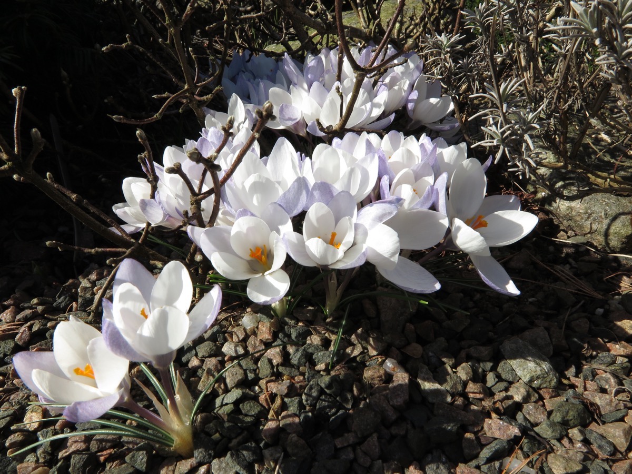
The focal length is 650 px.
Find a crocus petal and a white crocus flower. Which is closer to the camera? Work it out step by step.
Crocus petal: at (63, 388), depth ~ 24.3 cm
White crocus flower: at (484, 223), depth ~ 30.2 cm
Depths: 24.3 < 30.2
Answer: crocus petal
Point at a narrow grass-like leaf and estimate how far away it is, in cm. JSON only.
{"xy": [338, 337], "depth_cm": 31.0}
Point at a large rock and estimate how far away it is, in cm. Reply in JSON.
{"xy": [530, 364], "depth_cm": 31.3}
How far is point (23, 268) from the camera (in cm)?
38.9
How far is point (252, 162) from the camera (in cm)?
29.5
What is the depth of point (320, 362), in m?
0.312
